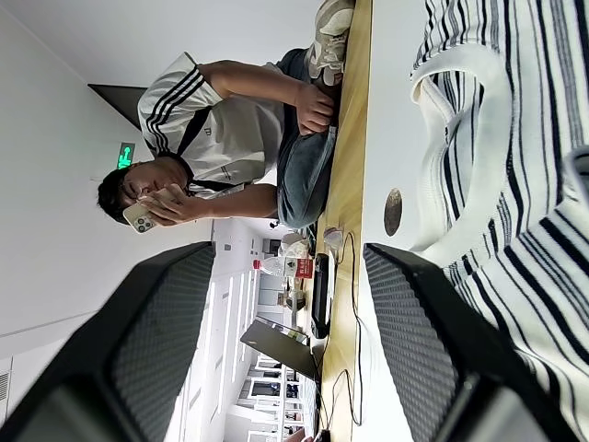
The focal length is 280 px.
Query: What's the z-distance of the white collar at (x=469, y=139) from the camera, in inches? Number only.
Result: 6.1
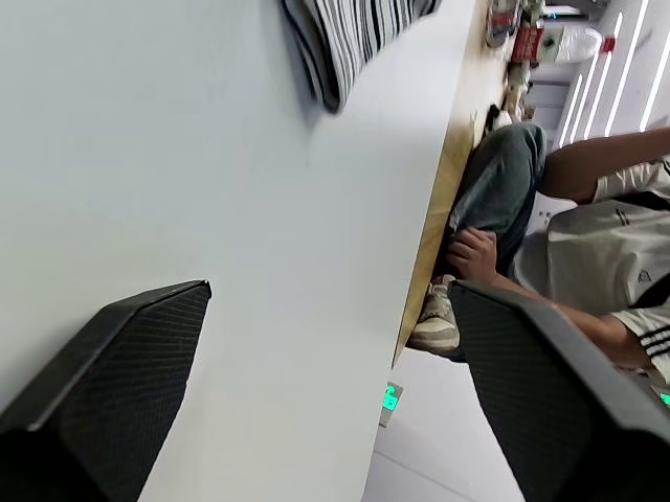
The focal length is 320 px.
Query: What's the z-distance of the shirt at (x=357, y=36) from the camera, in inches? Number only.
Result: 5.5
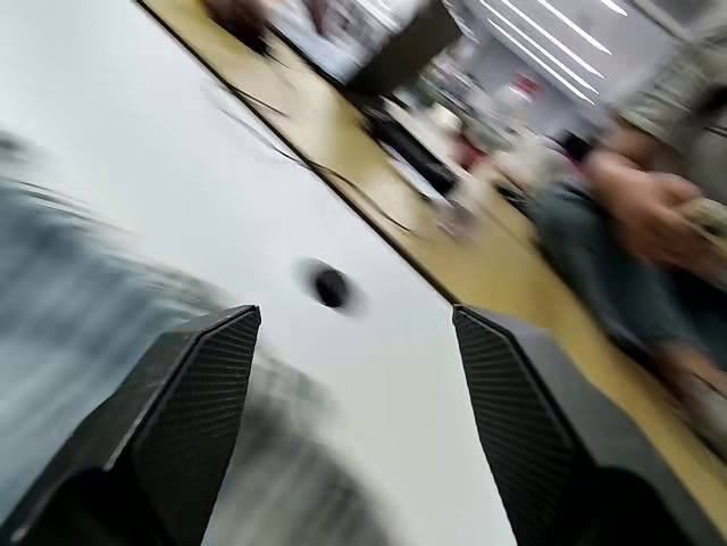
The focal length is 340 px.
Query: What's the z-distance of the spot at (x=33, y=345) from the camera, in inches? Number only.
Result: 5.2
